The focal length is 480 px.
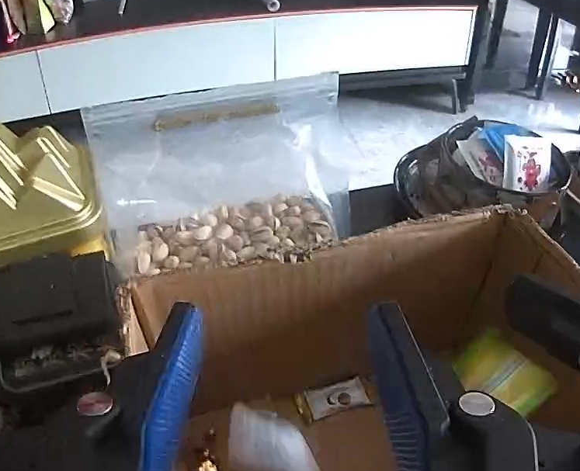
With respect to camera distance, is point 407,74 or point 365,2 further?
point 407,74

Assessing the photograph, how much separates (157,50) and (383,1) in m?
0.679

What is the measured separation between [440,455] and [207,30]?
1242 mm

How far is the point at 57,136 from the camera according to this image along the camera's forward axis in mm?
359

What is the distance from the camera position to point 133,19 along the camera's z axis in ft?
3.811

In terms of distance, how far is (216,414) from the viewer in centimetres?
32.0

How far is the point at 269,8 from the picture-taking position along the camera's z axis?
119.0cm

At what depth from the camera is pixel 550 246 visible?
0.252 metres

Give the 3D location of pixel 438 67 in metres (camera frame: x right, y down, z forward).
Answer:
(0.486, -0.538, 1.432)

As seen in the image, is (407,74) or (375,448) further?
(407,74)

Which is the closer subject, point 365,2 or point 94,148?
point 94,148

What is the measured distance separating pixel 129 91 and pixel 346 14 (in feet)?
2.101

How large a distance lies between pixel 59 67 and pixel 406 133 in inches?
40.69

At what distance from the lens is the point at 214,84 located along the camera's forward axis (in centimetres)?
126.4

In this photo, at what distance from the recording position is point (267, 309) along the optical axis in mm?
270

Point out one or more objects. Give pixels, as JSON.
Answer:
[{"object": "yellow bag", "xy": [505, 369]}]

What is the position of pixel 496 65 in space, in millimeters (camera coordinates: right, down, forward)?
(922, -738, 1880)

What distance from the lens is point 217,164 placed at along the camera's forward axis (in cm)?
37.9
